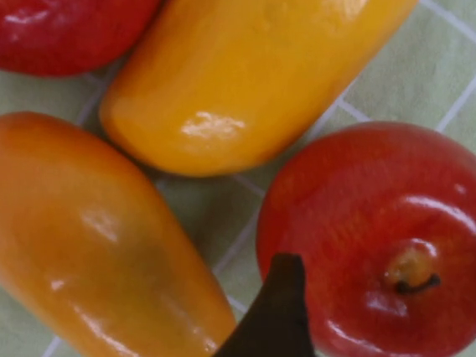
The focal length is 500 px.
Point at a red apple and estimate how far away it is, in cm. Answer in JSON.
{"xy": [385, 242], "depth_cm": 14.2}
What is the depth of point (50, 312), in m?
0.162
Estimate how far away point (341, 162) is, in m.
0.148
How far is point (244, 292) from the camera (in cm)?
21.7
